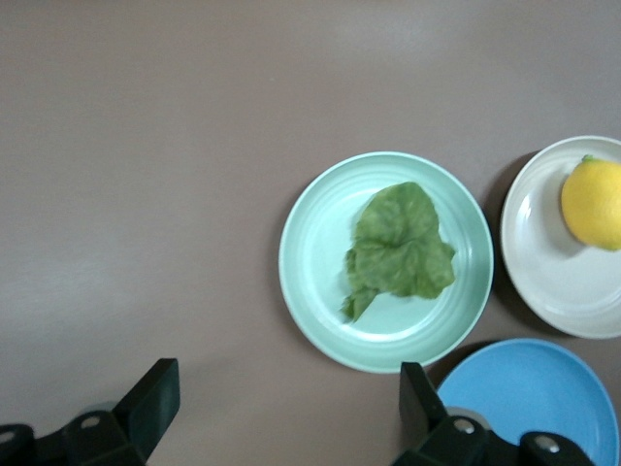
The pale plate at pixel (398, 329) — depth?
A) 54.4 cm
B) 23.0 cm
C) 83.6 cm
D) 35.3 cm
D) 35.3 cm
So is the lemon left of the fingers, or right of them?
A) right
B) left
A) right
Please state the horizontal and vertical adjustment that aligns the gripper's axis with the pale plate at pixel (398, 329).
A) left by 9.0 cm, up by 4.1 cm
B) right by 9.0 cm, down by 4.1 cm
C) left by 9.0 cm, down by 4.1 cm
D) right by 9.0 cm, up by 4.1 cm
B) right by 9.0 cm, down by 4.1 cm
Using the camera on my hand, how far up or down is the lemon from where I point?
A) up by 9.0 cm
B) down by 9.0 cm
A) up by 9.0 cm
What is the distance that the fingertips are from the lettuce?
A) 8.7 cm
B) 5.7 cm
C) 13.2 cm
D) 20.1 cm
D) 20.1 cm
